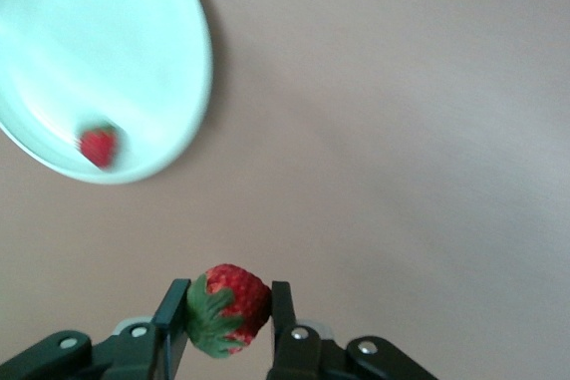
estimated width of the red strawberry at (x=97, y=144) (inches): 1.1
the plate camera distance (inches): 11.7
